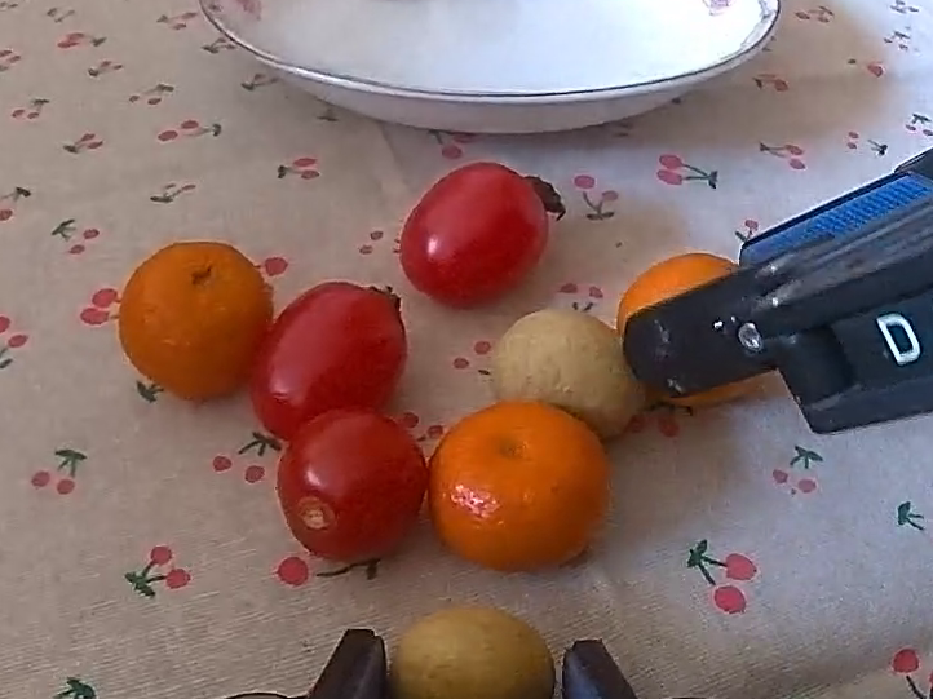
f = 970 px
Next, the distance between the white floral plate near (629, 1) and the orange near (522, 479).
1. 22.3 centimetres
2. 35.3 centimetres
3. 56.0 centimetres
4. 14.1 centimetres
1
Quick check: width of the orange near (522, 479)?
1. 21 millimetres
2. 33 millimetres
2
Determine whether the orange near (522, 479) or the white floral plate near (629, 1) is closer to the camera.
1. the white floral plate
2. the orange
2
